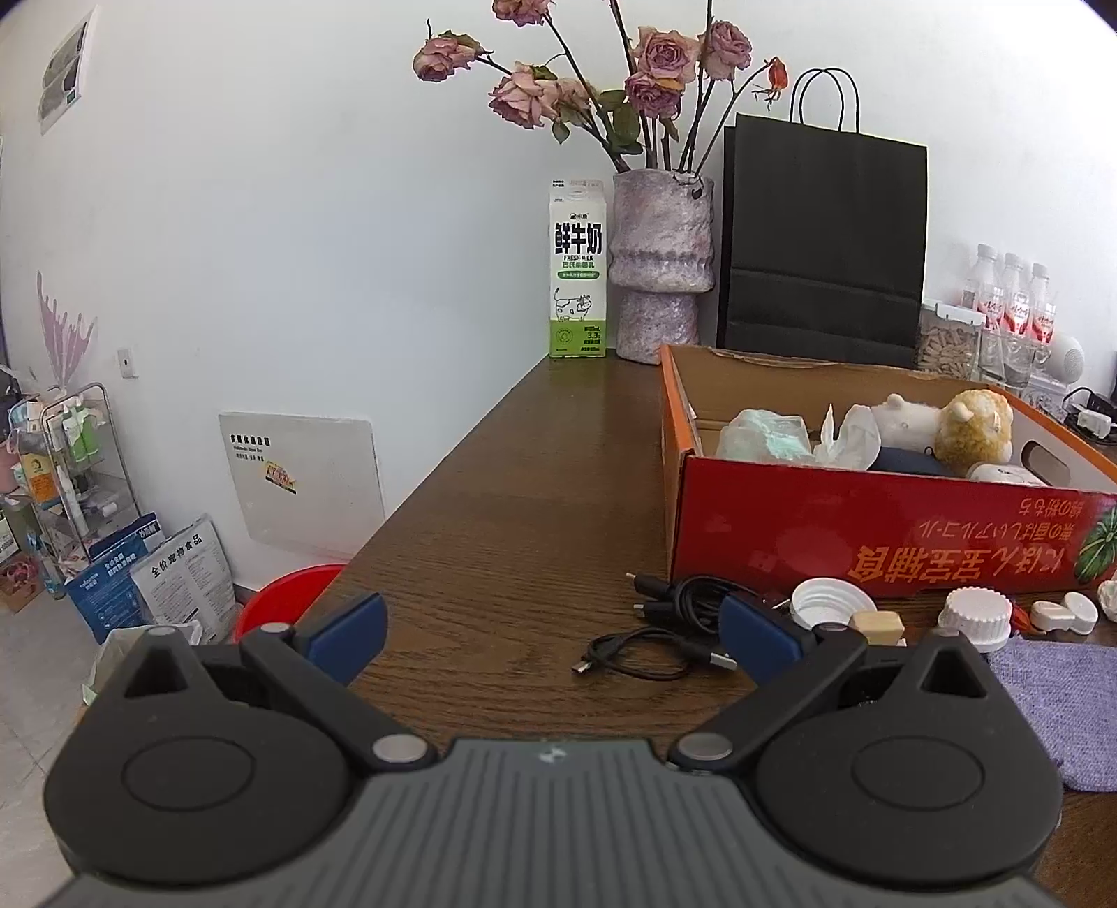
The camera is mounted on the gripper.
Starting from the middle of the photo, should the arm slide left or right to touch the white lid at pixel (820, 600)?
[A] left
[B] right
Answer: [B] right
Does dragging the white lid rightward take it away from the middle of the image?
[A] yes
[B] no
Answer: [A] yes
